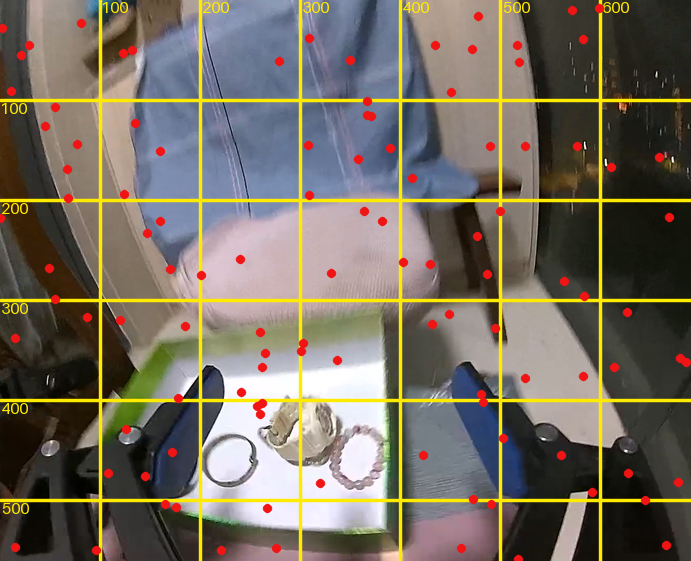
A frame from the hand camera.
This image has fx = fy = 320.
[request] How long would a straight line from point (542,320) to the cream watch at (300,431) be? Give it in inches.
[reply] 36.8 inches
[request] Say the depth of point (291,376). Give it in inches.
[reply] 13.6 inches
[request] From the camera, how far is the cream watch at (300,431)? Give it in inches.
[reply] 9.6 inches
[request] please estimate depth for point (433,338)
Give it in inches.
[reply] 37.7 inches
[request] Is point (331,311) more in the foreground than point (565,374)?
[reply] yes
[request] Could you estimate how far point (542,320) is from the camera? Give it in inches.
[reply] 35.2 inches
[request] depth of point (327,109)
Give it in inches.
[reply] 32.7 inches
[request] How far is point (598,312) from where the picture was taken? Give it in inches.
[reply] 26.8 inches
